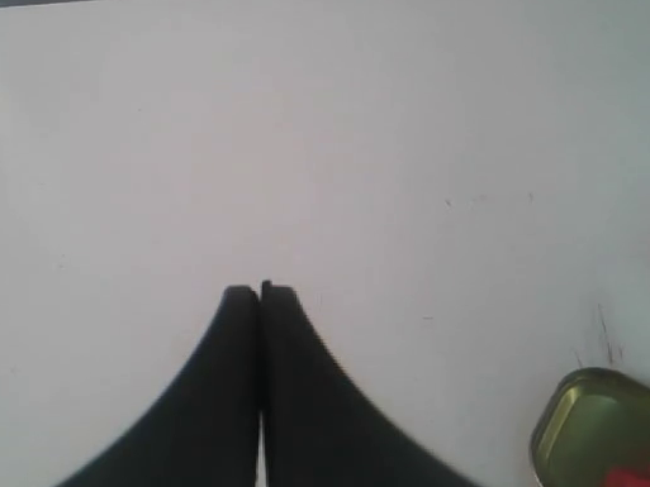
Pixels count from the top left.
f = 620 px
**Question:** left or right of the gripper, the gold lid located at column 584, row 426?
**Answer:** That's right.

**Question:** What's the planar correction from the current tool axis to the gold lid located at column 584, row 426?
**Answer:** Move the gripper 6.5 in right and 6.4 in down.

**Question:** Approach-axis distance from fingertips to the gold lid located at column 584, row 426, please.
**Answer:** The gold lid located at column 584, row 426: 5.8 in.

